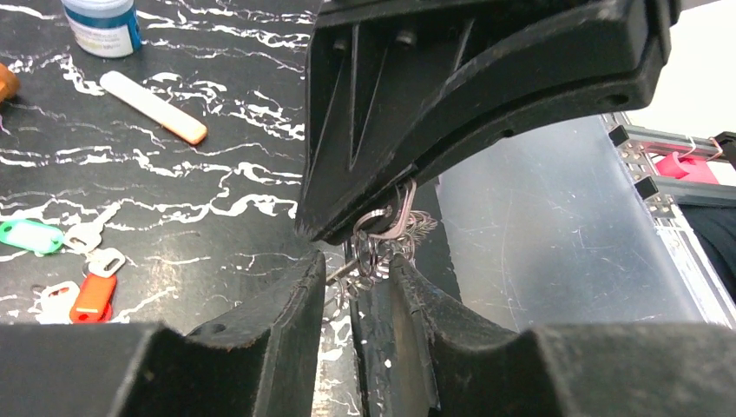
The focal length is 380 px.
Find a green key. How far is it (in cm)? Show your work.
Pixel: (34, 236)
Endpoints: (27, 249), (34, 222)
Size in pixels = sqrt((34 - 27)**2 + (249 - 222)**2) = 28 px
True size ~ 2.3 cm
Depth = focal length * true size / size in pixels = 380 * 2.3 / 28 = 31.2 cm
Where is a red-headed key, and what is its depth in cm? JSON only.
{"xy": [90, 310], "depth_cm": 28.7}
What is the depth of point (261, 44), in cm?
49.9
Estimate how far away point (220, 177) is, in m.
0.386
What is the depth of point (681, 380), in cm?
3.1
